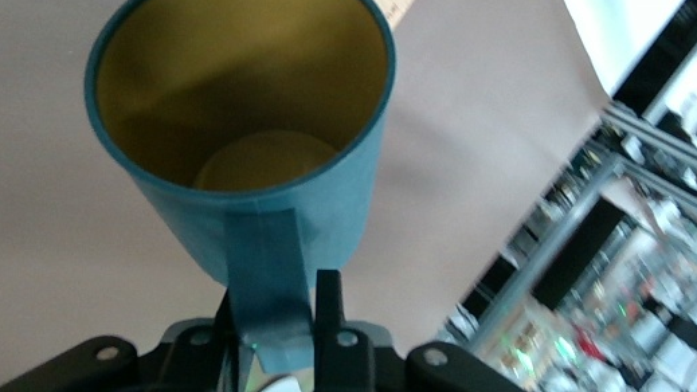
Which lies at a shorter distance from the camera: the handle located at [267, 283] or the cup?
Options: the cup | the handle
the handle
